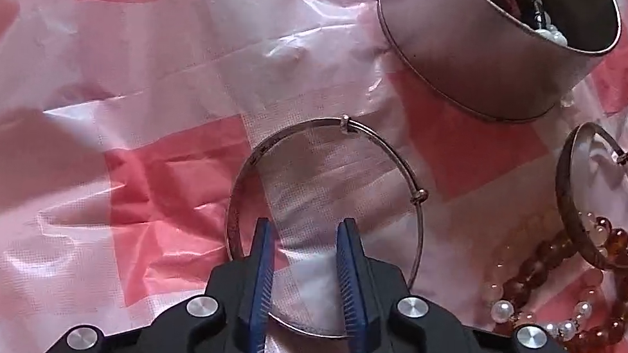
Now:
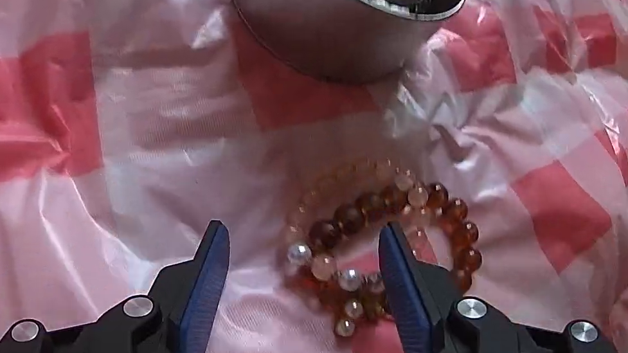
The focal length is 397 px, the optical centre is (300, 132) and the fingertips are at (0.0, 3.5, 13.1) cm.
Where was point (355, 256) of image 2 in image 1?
[537, 308]
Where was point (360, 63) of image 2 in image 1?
[532, 99]
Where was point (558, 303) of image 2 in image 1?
out of view
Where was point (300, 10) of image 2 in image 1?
[474, 47]
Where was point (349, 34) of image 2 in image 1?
[524, 69]
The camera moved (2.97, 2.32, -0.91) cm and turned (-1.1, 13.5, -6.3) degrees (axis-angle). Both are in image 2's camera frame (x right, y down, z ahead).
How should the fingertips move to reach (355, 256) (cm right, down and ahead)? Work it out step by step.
Match in image 1: (537, 308)
Lens distortion: too large to triangulate
Estimated depth: about 13.9 cm
Right of the camera: about 2.0 cm
Down from the camera: about 4.5 cm
Offset = (right, down, depth) - fingertips = (2.0, 4.5, 13.9) - (0.0, 3.5, 13.1) = (2.0, 1.0, 0.8) cm
Is that point where the fingertips would close? maybe
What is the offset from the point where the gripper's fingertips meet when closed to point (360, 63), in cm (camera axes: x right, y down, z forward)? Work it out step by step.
Match in image 1: (532, 99)
Lens distortion: too large to triangulate
Estimated depth: about 15.5 cm
Right of the camera = (x - centre x) * depth / focal length = (360 - 300) * 15.5 / 397 = 2.3 cm
Down from the camera = (y - centre y) * depth / focal length = (63 - 132) * 15.5 / 397 = -2.7 cm
Offset = (right, down, depth) - fingertips = (2.3, -2.7, 15.5) - (0.0, 3.5, 13.1) = (2.3, -6.2, 2.4) cm
Is that point where the fingertips would close? no
